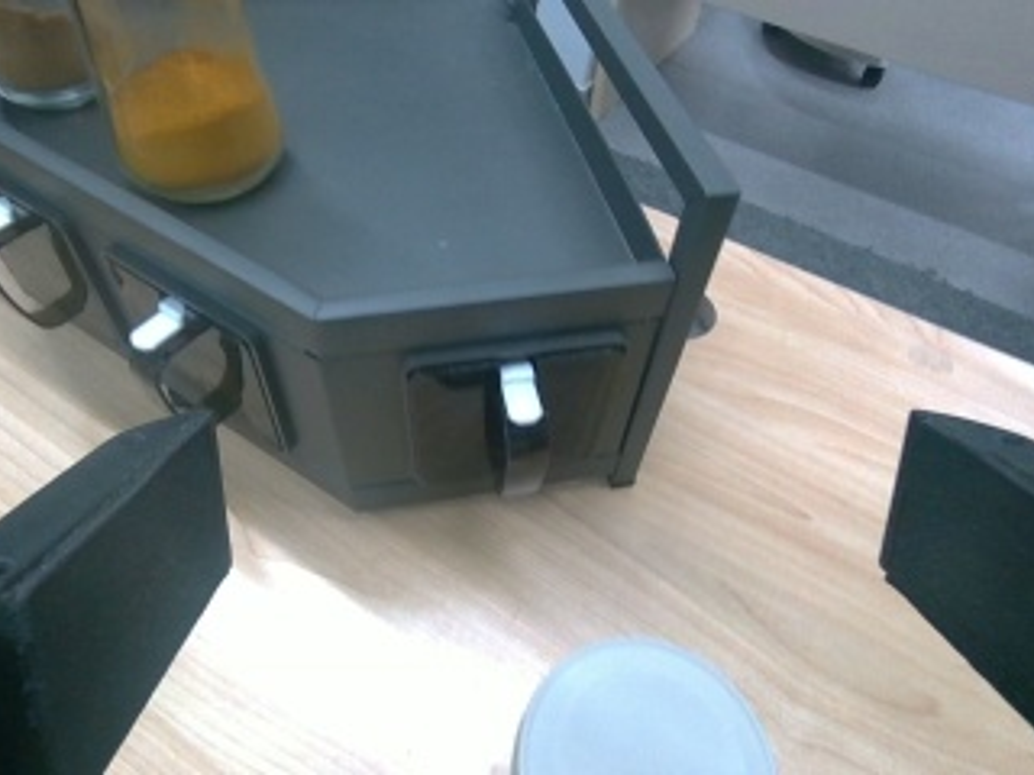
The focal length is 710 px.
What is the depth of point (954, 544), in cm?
8.0
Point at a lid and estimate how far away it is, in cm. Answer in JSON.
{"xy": [634, 712], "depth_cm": 14.3}
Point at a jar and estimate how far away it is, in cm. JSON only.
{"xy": [172, 50], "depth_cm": 22.0}
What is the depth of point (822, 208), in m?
1.425
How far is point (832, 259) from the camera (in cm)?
132.5
